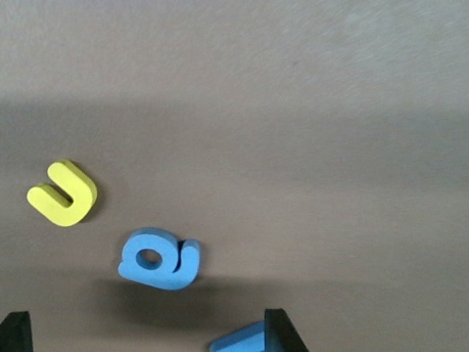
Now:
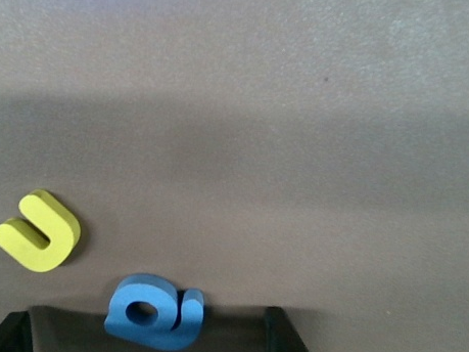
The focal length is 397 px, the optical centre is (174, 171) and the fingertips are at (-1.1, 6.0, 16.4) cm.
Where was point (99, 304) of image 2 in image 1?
[114, 253]
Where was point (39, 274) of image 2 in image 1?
[64, 229]
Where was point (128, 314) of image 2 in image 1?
[138, 260]
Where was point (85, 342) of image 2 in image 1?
[102, 286]
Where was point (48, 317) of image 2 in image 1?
[71, 265]
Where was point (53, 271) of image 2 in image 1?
[75, 226]
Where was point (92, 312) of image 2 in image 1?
[108, 260]
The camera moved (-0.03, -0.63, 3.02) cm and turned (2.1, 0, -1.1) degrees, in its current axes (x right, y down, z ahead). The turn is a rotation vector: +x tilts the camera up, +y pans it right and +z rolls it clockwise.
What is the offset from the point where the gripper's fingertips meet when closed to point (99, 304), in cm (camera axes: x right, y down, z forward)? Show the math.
Match in image 1: (114, 253)
Lens distortion: small
With the camera's turn undone = (114, 253) rotated by (-2.1, 0, 1.1) degrees = (112, 267)
Disparity in y = 267 - 304 = -37 px
Pixels from centre = 267 - 171 = 96 px
Depth = (focal length · move down - pixels from centre · move ahead) / disparity = (397 · (-0.63) - 96 · 3.02) / (-37) = (-250.11 - 289.92) / (-37) = -540.03 / (-37) = 14.6 cm
Right of the camera = (x - centre x) · depth / focal length = (99 - 174) · 14.6 / 397 = -2.8 cm
Down from the camera = (y - centre y) · depth / focal length = (304 - 171) · 14.6 / 397 = 4.9 cm
From the fingertips = (right, down, depth) - fingertips = (-2.8, 4.9, 14.6) - (-1.1, 6.0, 16.4) = (-1.7, -1.1, -1.8) cm
Between the fingers? maybe
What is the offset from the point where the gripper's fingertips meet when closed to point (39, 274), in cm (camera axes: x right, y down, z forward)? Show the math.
Match in image 1: (64, 229)
Lens distortion: small
With the camera's turn undone = (64, 229) rotated by (-2.1, 0, 1.1) degrees = (62, 242)
Disparity in y = 242 - 274 = -32 px
Pixels from centre = 242 - 171 = 71 px
Depth = (focal length · move down - pixels from centre · move ahead) / disparity = (397 · (-0.63) - 71 · 3.02) / (-32) = (-250.11 - 214.42) / (-32) = -464.53 / (-32) = 14.5 cm
Right of the camera = (x - centre x) · depth / focal length = (39 - 174) · 14.5 / 397 = -4.9 cm
Down from the camera = (y - centre y) · depth / focal length = (274 - 171) · 14.5 / 397 = 3.8 cm
From the fingertips = (right, down, depth) - fingertips = (-4.9, 3.8, 14.5) - (-1.1, 6.0, 16.4) = (-3.8, -2.2, -1.9) cm
Between the fingers? no
